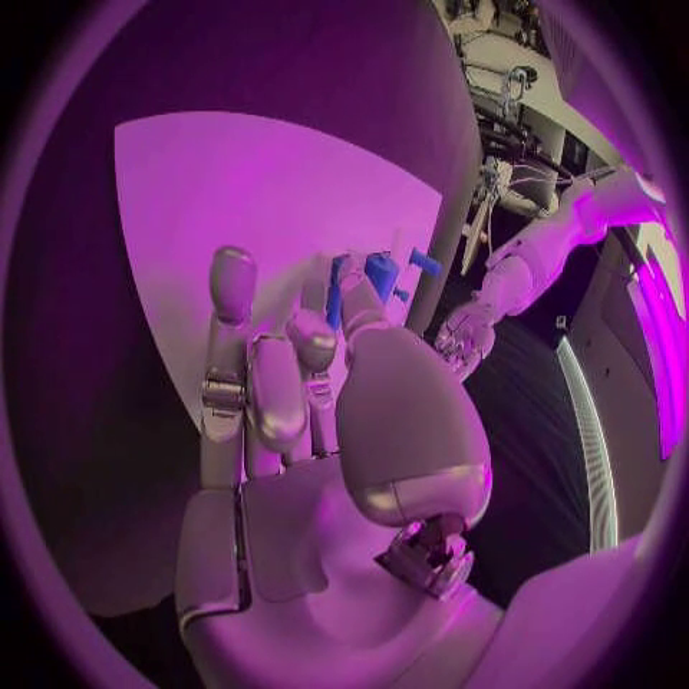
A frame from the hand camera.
### Depth estimate for the point at [376, 152], please. Answer in inches. Digits only.
5.2

### Depth estimate for the point at [286, 134], please. Answer in inches. Digits only.
3.0

### Depth estimate for the point at [266, 240], please. Answer in inches. Digits only.
3.9

